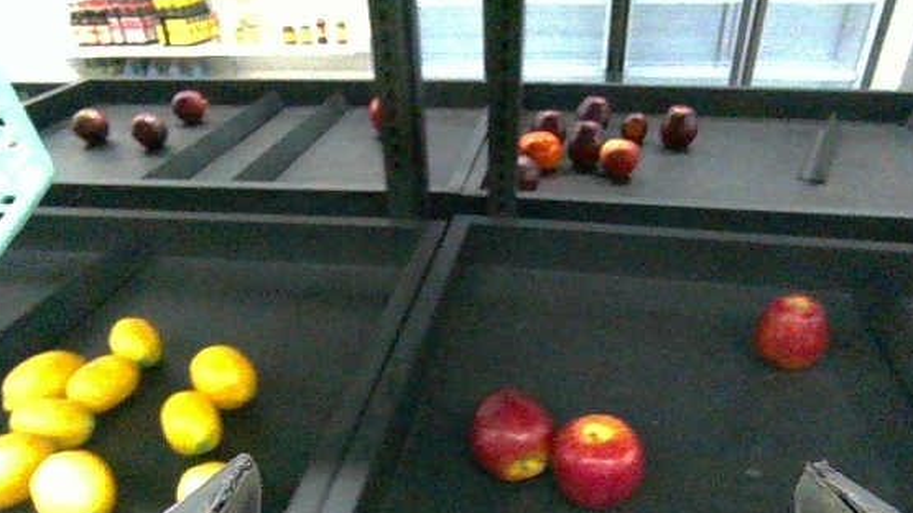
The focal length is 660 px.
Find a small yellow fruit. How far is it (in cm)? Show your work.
Position in the image: (222, 374)
Opposite edges: (200, 352), (249, 401)
Apparent span = √((249 - 200)² + (401 - 352)²) = 69 px
Physical span ≈ 7.8 cm
Distance from the camera = focal length · physical span / apparent span = 660 · 7.8 / 69 = 74.6 cm
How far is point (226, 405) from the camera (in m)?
0.716
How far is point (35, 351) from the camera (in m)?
0.848
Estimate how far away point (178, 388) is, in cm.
78.1
